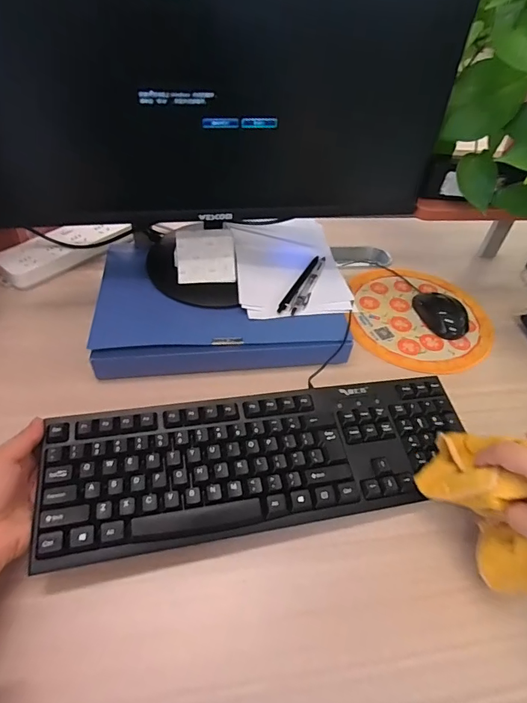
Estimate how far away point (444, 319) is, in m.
0.589
